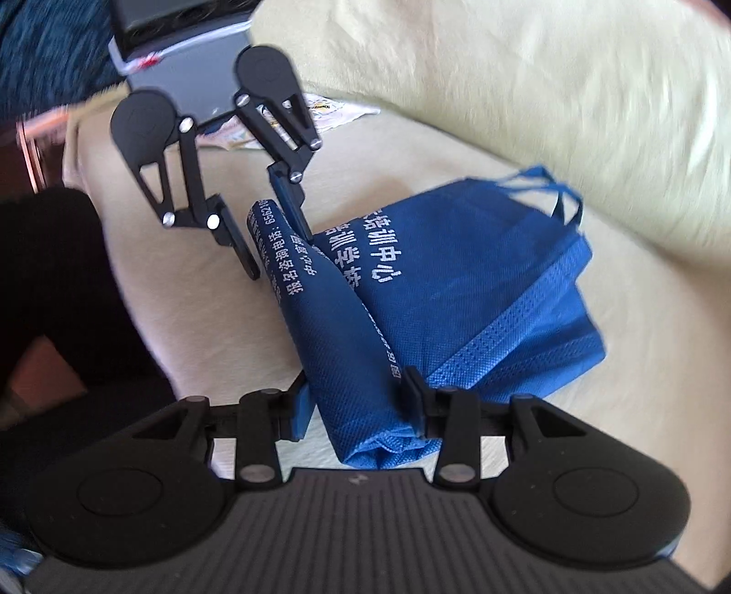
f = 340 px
Distance of the spot at (139,124) relative to the spot at (555,108) in cm? Number only.
=> 51.5
depth of the spot at (443,405)
Measure in cm. Number only.
=> 9.6
Camera-to-spot at (139,124) range in cm? Number only.
=> 13.1
What distance separates the spot at (527,102) from the camera in cm? Number only.
=> 41.6
